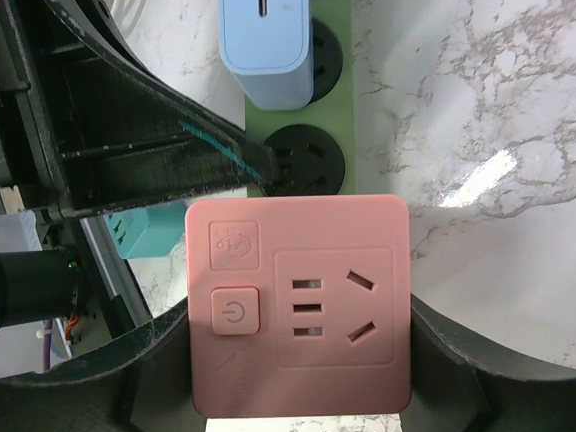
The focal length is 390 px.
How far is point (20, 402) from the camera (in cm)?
4.6
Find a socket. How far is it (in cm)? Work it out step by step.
Pixel: (300, 279)
Opposite edges: (189, 309), (408, 303)
Apparent span = sqrt((408 - 189)^2 + (309 - 303)^2) = 219 px
Actual span: about 5.8 cm
Depth = focal length * actual span / apparent span = 390 * 5.8 / 219 = 10.3 cm
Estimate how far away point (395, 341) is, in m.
0.102
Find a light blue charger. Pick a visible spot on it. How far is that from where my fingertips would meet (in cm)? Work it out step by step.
Where the fingertips would meet: pixel (303, 290), depth: about 14.9 cm
Light blue charger: pixel (266, 29), depth: about 13.1 cm
Ahead = object depth - fingertip depth = 13.1 - 14.9 = -1.8 cm
Right of the fingertips: about -1.2 cm
Down from the fingertips: about -9.0 cm
Distance = sqrt(ahead^2 + right^2 + down^2) = sqrt((-1.8)^2 + (-1.2)^2 + (-9.0)^2) = 9.3 cm
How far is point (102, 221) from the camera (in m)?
0.362
